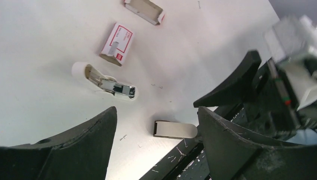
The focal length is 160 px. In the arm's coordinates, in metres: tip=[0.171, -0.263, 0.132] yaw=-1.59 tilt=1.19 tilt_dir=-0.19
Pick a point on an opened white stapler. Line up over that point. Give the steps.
Opened white stapler: pixel (104, 82)
Where the gripper would land: (127, 120)
Gap right in the image: about -0.041 m
Gap up in the image: about 0.052 m
Image right, in the arm's axes = (cos(yaw), sin(yaw)) = (cos(-1.59), sin(-1.59)) = (-0.019, -1.000)
Image up, in the arm's axes = (-sin(yaw), cos(yaw)) = (1.000, -0.019)
Move = gap right * image right + gap up * image up = -0.041 * (-0.019, -1.000) + 0.052 * (1.000, -0.019) = (0.053, 0.040) m
Goal = tip + move = (0.171, -0.263) + (0.053, 0.040) = (0.224, -0.223) m
Length of the move = sqrt(0.053^2 + 0.040^2) = 0.066 m
Lined up to begin with (within 0.02 m)? 0.066 >= 0.02, so no
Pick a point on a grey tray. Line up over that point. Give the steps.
Grey tray: pixel (145, 6)
Where the gripper would land: (127, 120)
Gap right in the image: about 0.021 m
Gap up in the image: about 0.218 m
Image right, in the arm's axes = (cos(yaw), sin(yaw)) = (cos(-1.59), sin(-1.59)) = (-0.019, -1.000)
Image up, in the arm's axes = (-sin(yaw), cos(yaw)) = (1.000, -0.019)
Move = gap right * image right + gap up * image up = 0.021 * (-0.019, -1.000) + 0.218 * (1.000, -0.019) = (0.218, -0.025) m
Goal = tip + move = (0.171, -0.263) + (0.218, -0.025) = (0.389, -0.288) m
Length of the move = sqrt(0.218^2 + (-0.025)^2) = 0.219 m
Lined up to begin with (within 0.02 m)? 0.219 >= 0.02, so no
